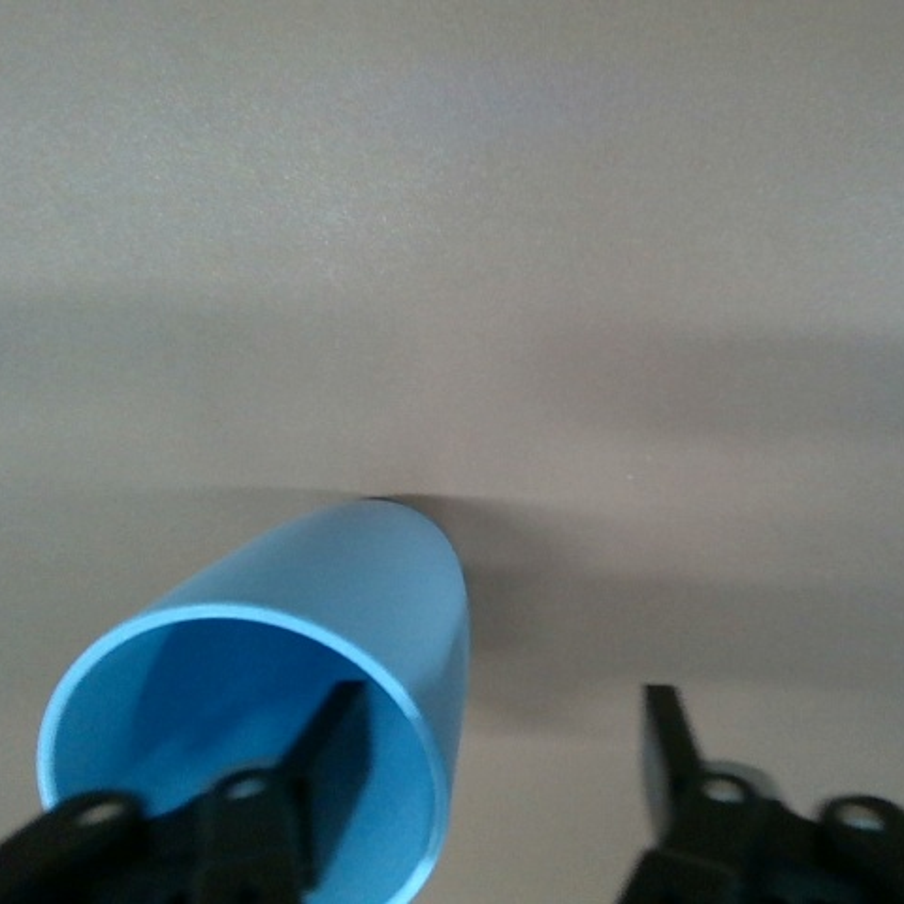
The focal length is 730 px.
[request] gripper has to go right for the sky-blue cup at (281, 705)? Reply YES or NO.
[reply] NO.
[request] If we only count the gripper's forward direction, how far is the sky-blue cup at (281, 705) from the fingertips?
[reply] Approximately 4.1 centimetres.
